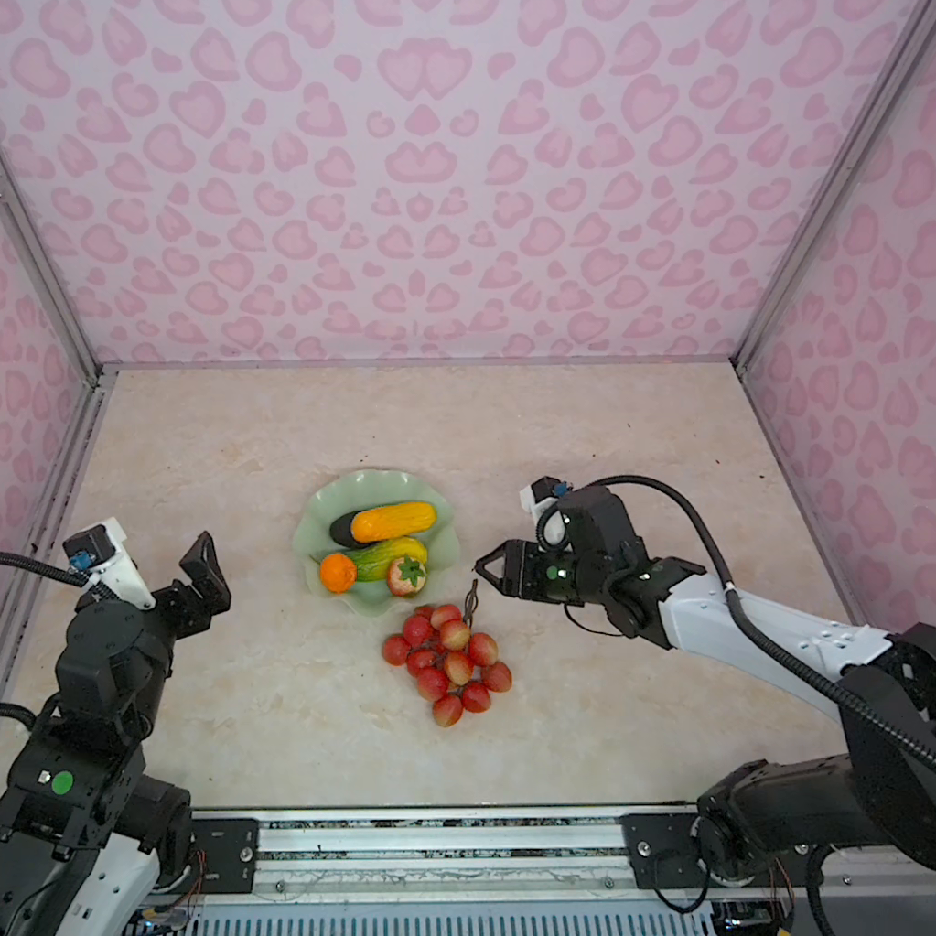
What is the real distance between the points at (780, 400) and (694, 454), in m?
0.212
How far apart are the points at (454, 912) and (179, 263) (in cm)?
95.1
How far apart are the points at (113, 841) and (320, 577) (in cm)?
37.0
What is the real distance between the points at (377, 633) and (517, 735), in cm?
21.3
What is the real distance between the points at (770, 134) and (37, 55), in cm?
98.3
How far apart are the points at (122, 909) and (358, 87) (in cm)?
94.8
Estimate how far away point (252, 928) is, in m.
0.712
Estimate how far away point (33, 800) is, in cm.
50.0
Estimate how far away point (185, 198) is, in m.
1.022
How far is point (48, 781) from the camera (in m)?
0.505
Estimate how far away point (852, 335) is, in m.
1.008
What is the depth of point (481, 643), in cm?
81.5
